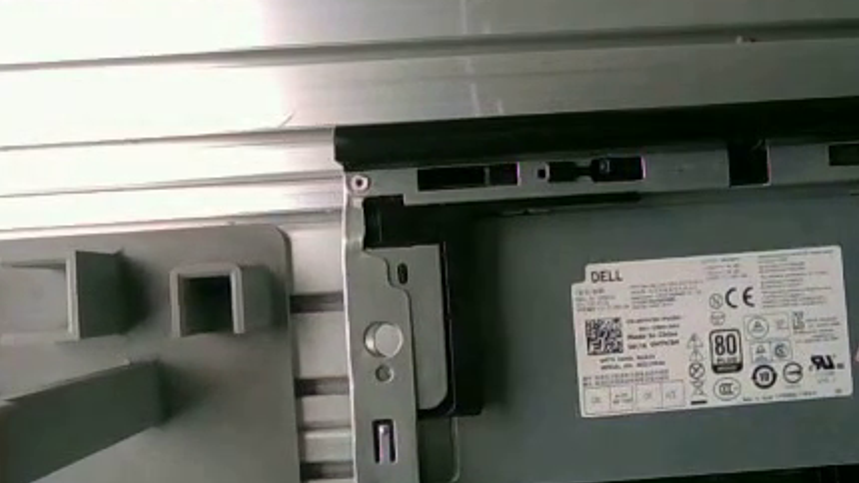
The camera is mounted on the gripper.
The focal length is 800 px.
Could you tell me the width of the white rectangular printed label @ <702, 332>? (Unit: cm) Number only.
4.2
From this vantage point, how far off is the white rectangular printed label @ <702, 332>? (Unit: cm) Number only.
22.2
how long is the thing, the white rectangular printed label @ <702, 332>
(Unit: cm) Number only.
7.6
